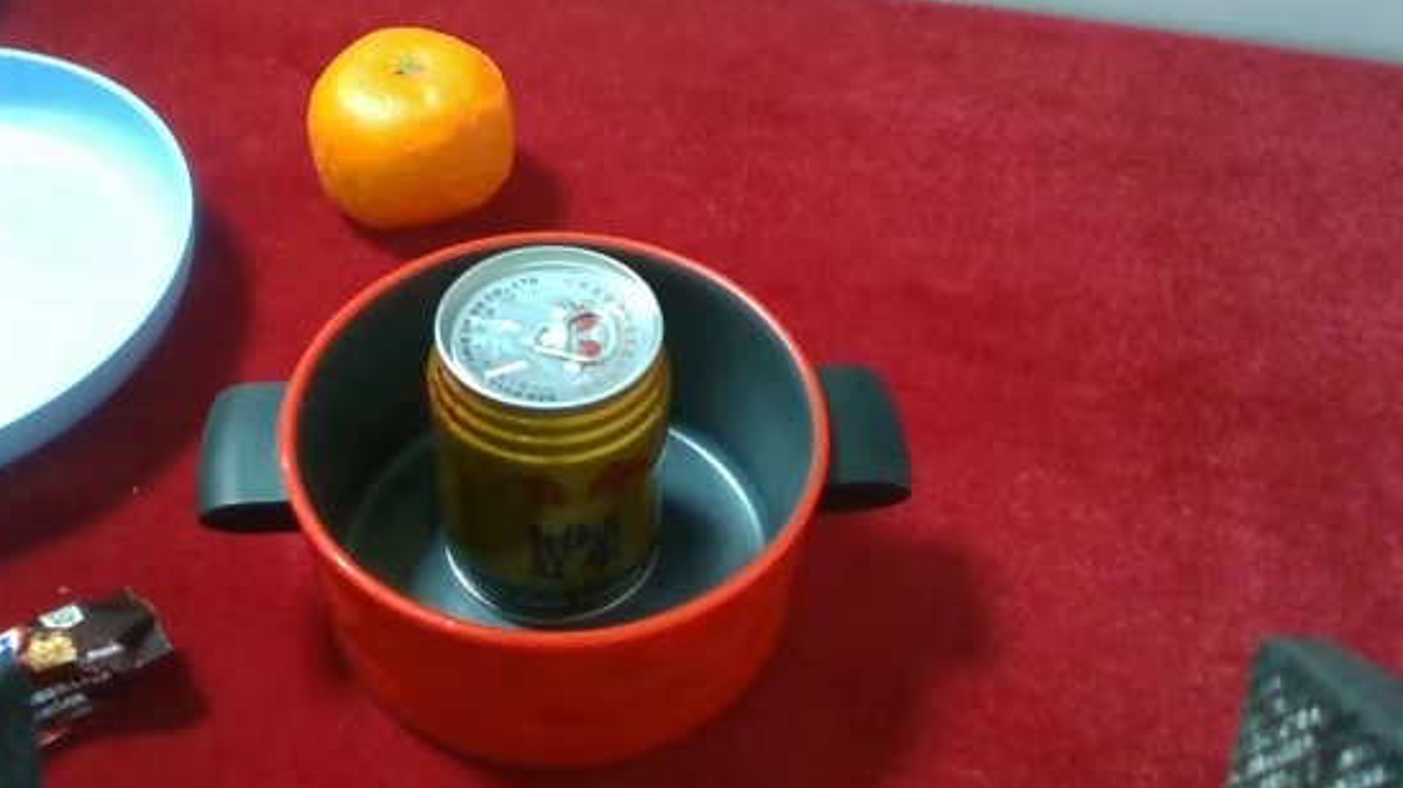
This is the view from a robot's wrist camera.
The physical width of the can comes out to 6.0 centimetres.
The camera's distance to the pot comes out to 37.2 centimetres.
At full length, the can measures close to 10.1 centimetres.
